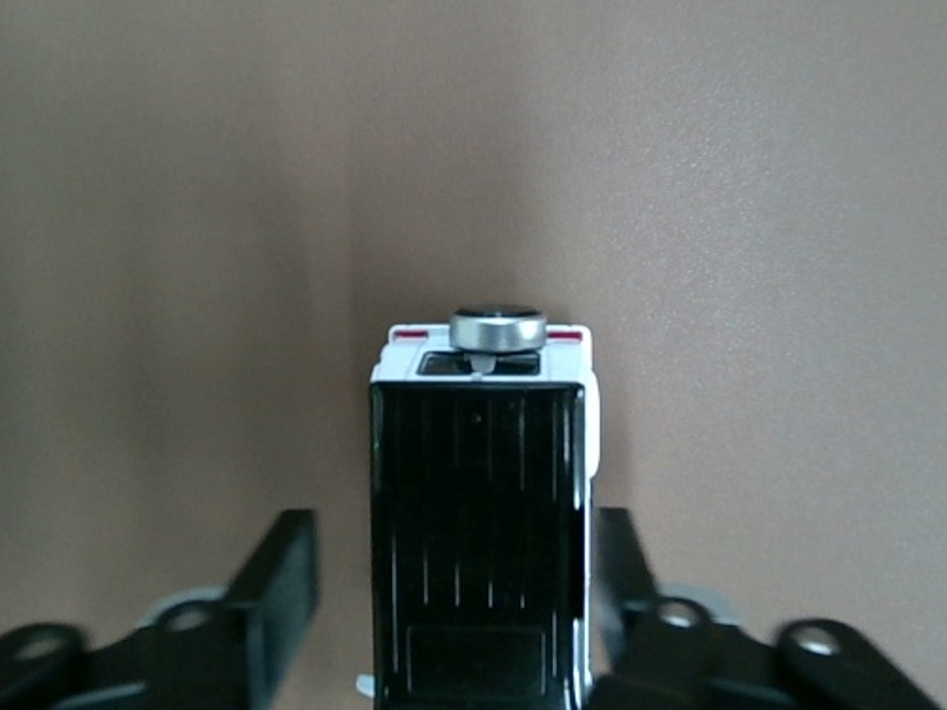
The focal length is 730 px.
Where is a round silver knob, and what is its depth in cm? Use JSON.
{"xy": [487, 327], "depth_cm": 15.2}
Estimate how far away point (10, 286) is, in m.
0.195
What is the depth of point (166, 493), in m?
0.196
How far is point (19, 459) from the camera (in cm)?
19.7
